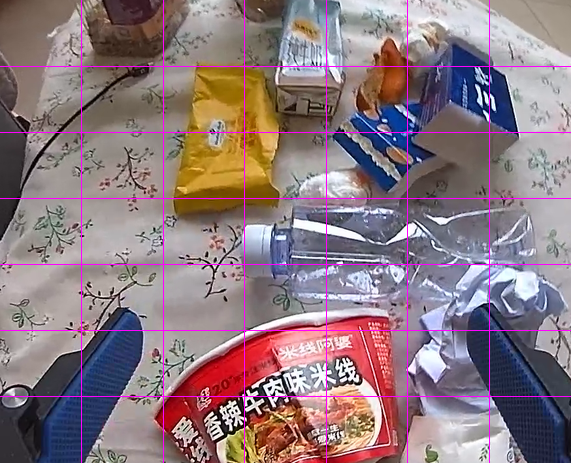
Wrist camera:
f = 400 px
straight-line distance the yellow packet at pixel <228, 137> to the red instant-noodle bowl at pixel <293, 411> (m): 0.20
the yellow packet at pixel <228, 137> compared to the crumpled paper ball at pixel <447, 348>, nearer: crumpled paper ball
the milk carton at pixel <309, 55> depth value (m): 0.31
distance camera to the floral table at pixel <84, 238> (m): 0.28
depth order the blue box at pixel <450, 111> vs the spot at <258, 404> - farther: blue box at pixel <450, 111>
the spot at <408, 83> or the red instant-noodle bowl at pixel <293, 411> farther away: spot at <408, 83>
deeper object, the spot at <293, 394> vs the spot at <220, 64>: spot at <220, 64>
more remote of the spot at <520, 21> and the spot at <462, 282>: spot at <520, 21>
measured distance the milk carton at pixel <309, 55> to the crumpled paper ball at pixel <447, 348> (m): 0.24
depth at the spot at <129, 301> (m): 0.26
